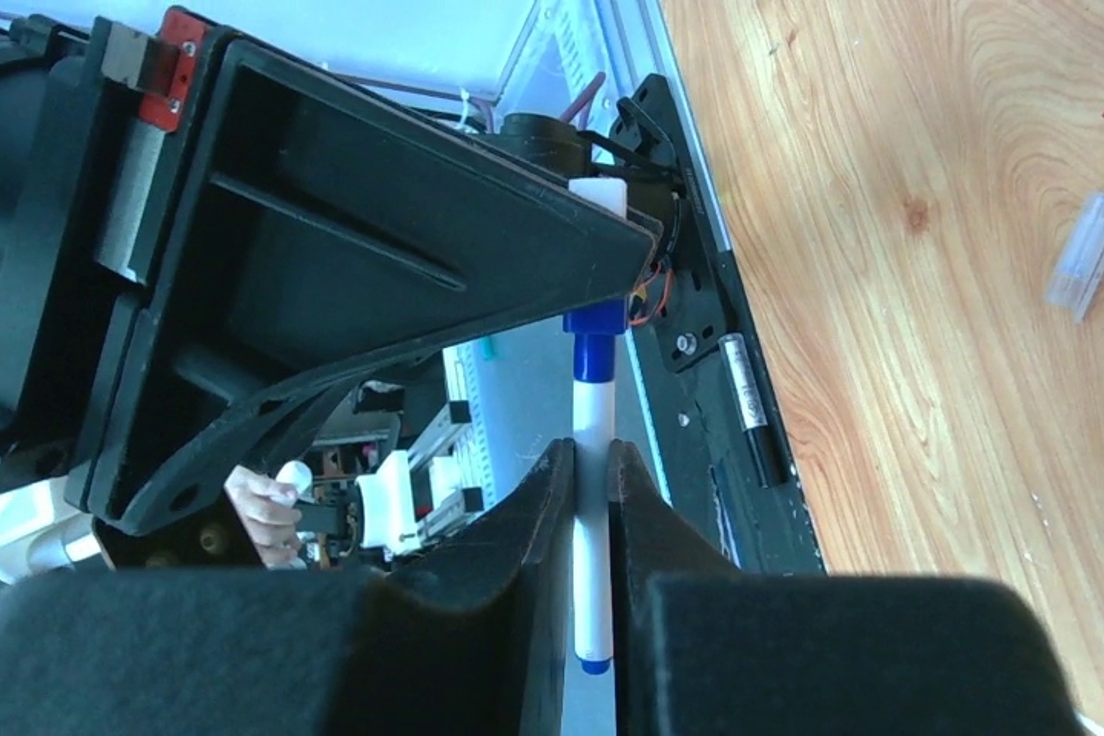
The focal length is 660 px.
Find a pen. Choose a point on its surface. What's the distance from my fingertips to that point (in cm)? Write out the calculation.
Where the fingertips would meet: pixel (595, 450), depth ~ 14.9 cm
Pen: pixel (756, 430), depth ~ 37.0 cm
Ahead = object depth - fingertip depth = 37.0 - 14.9 = 22.1 cm
Right of the fingertips ~ 8.1 cm
Down from the fingertips ~ 1.7 cm
Total distance = sqrt(ahead**2 + right**2 + down**2) = sqrt(22.1**2 + 8.1**2 + 1.7**2) = 23.6 cm
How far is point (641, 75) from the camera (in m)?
0.476
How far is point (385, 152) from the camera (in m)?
0.121
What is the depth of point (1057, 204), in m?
0.241
